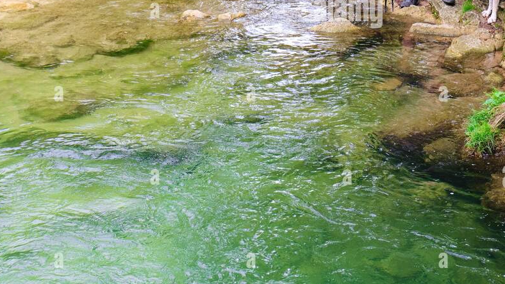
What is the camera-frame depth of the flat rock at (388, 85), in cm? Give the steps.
Edge pixels: (374, 87), (402, 82)
Actual size across the line of sight ≈ 29.5 cm
Apparent size = sqrt((402 - 374)^2 + (87 - 82)^2) = 28 px
Focal length ≈ 700 px
Distance from the camera = focal length * actual size / apparent size = 700 * 29.5 / 28 = 737.5 cm
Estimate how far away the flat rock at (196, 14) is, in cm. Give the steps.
Edge pixels: (180, 15), (209, 15)
Actual size across the line of sight ≈ 37.9 cm
Apparent size = 209 - 180 = 29 px
Distance from the camera = focal length * actual size / apparent size = 700 * 37.9 / 29 = 914.8 cm
